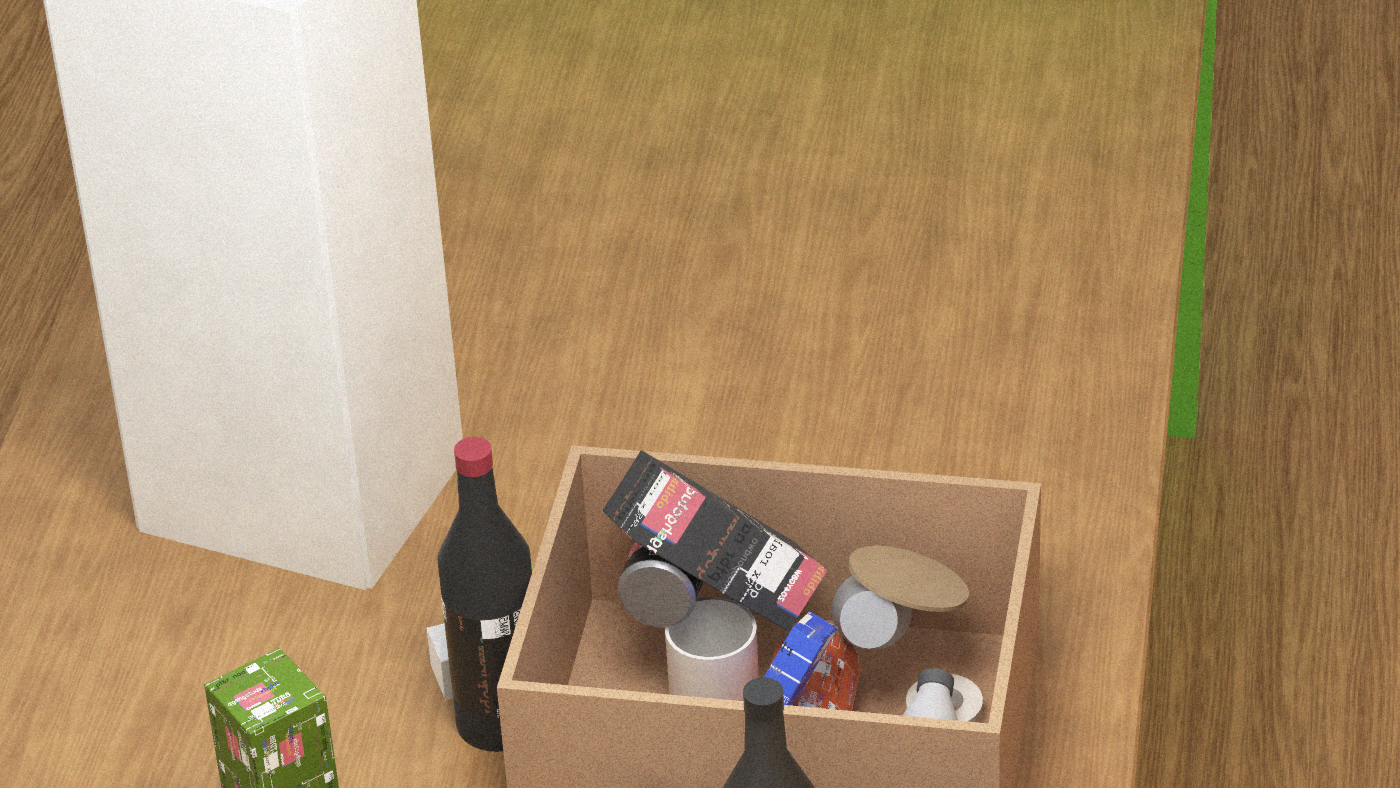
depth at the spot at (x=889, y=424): 362 centimeters
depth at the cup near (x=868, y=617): 322 centimeters
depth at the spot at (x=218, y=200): 324 centimeters
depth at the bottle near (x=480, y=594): 319 centimeters
